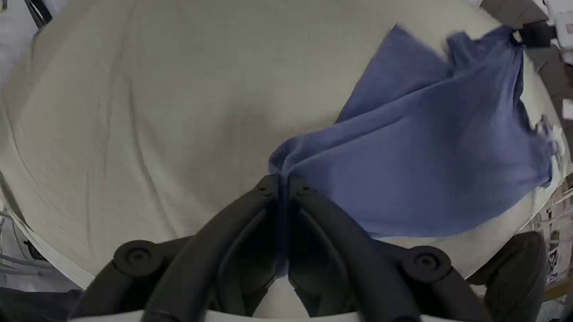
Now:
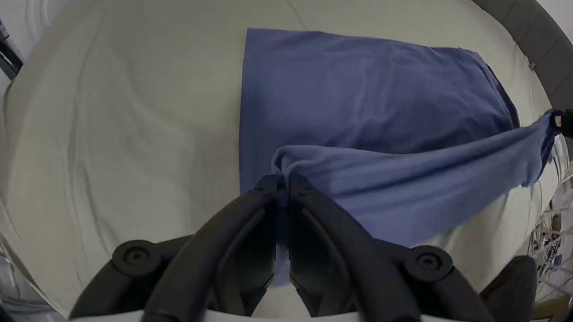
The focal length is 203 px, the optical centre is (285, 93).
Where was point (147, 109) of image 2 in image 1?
[205, 34]
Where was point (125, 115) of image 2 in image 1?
[182, 37]
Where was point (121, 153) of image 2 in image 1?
[175, 63]
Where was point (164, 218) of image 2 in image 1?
[213, 114]
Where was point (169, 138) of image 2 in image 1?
[225, 53]
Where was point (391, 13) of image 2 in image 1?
[407, 1]
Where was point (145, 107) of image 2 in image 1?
[202, 32]
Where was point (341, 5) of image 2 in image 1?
out of view
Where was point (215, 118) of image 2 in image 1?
[268, 43]
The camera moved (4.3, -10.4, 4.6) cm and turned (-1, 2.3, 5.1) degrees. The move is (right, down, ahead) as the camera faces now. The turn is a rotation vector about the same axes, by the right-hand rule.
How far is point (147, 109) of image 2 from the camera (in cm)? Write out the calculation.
In image 1: (205, 34)
Lens distortion: too large to triangulate
Depth by eye ≈ 22.8 cm
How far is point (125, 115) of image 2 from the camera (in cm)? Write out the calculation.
In image 1: (182, 37)
Lens distortion: too large to triangulate
Depth by eye ≈ 21.8 cm
